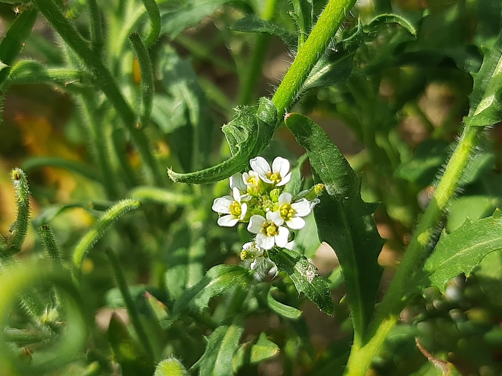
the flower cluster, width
1.5 cm.
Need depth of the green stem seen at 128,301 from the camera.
12.5 cm.
